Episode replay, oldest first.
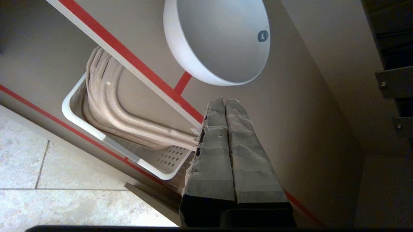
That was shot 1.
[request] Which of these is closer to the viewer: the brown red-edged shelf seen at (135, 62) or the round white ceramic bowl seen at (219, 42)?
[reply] the brown red-edged shelf
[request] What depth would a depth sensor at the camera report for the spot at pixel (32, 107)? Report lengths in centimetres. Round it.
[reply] 48 centimetres
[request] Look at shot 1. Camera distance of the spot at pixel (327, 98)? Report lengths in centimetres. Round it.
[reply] 45 centimetres
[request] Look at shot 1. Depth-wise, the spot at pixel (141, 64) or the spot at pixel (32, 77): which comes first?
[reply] the spot at pixel (141, 64)
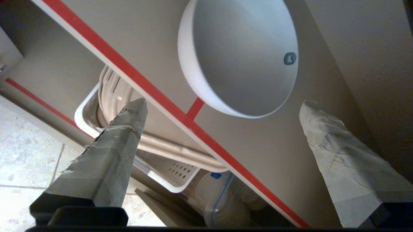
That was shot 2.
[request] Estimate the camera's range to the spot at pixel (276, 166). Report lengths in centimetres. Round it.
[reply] 28 centimetres
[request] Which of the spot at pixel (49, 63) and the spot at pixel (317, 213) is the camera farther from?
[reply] the spot at pixel (49, 63)
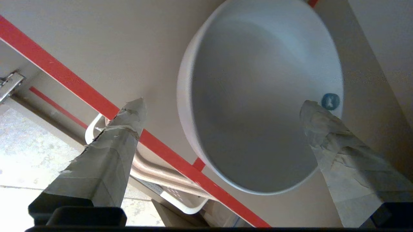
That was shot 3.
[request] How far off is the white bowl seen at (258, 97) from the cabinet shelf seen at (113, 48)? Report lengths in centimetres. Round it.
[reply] 11 centimetres
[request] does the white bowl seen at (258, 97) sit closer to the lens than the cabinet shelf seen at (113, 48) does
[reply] no
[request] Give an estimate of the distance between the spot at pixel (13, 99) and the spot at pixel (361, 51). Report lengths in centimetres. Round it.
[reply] 59 centimetres
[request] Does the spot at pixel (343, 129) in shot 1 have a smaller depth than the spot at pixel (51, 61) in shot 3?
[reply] no
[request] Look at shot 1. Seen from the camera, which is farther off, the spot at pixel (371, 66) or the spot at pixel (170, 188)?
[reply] the spot at pixel (170, 188)
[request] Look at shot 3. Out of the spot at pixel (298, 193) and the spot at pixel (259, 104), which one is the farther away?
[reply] the spot at pixel (298, 193)
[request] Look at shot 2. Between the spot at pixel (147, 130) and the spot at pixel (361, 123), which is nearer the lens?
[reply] the spot at pixel (147, 130)
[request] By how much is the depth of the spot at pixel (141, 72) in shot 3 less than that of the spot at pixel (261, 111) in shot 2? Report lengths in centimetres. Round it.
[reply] 3 centimetres
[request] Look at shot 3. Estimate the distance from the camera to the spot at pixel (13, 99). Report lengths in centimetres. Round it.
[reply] 41 centimetres
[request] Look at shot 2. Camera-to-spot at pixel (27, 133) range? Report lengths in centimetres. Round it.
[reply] 52 centimetres
